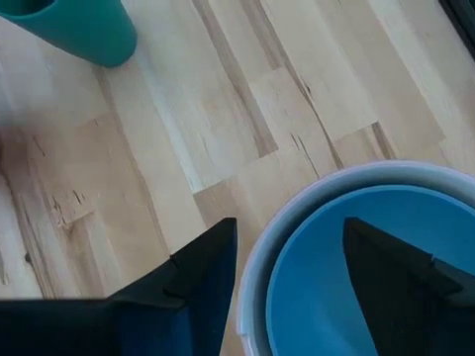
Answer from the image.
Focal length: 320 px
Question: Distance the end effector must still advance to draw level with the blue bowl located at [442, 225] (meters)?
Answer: Around 0.08 meters forward.

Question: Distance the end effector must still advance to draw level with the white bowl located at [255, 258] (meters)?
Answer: Around 0.07 meters forward.

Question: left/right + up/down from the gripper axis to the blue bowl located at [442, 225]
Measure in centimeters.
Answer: The alignment correction needed for the blue bowl located at [442, 225] in the tool frame is 10 centimeters right and 4 centimeters down.

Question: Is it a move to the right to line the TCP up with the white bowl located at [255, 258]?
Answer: No.

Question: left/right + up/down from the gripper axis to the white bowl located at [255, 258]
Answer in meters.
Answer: Move the gripper 0.02 meters left and 0.06 meters down.

